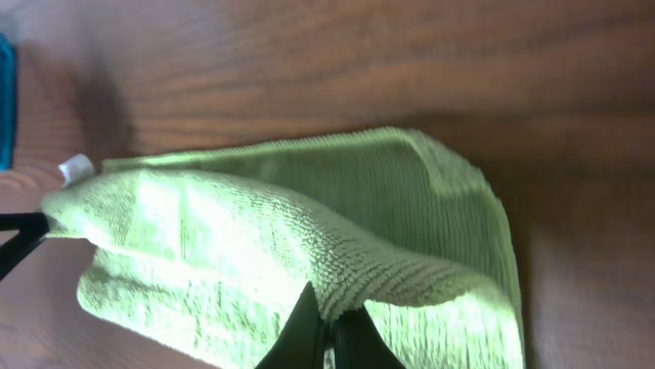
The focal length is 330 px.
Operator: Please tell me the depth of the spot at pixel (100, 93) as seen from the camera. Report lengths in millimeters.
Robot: 292 millimeters
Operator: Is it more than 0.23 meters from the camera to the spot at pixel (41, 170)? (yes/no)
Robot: yes
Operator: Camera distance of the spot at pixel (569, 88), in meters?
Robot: 0.111 meters
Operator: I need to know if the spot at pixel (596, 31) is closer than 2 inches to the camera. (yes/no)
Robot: no
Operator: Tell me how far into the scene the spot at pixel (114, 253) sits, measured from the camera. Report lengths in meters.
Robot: 0.254 meters
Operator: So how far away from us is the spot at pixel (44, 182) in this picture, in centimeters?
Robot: 36.8 centimeters
